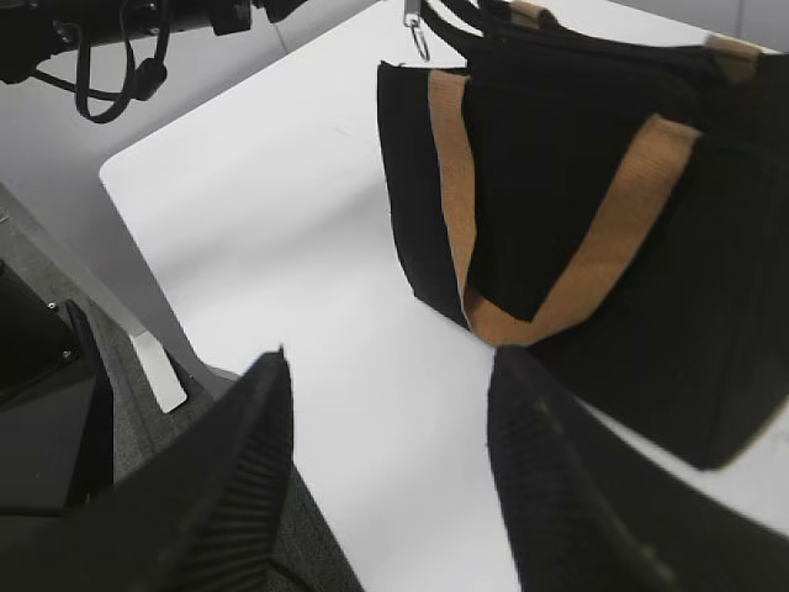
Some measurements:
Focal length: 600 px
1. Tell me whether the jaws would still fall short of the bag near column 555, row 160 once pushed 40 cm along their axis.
no
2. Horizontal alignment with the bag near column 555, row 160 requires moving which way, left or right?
right
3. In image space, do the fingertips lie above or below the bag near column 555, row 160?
below
